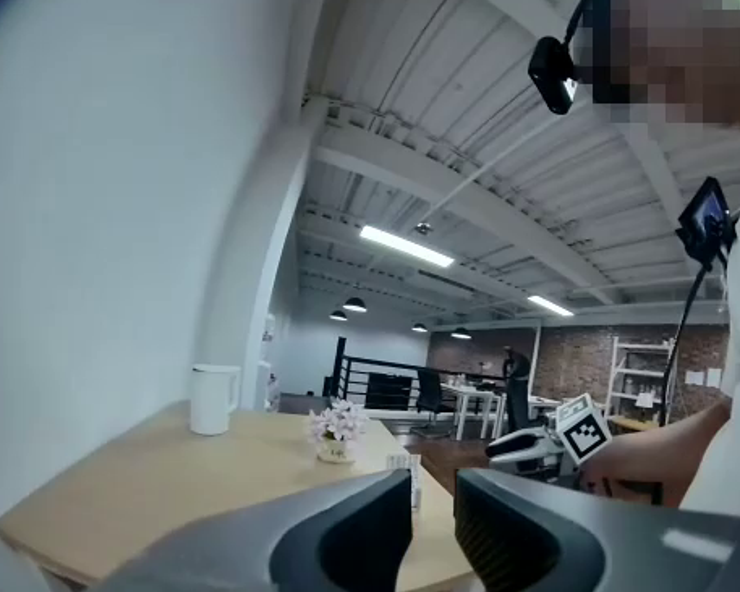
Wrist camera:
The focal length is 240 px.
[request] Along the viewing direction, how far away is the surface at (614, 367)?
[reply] 277 cm.
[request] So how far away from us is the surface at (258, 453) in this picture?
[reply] 68 cm.
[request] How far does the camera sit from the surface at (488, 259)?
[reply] 367 cm.
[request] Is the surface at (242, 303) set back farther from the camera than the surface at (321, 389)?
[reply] No.
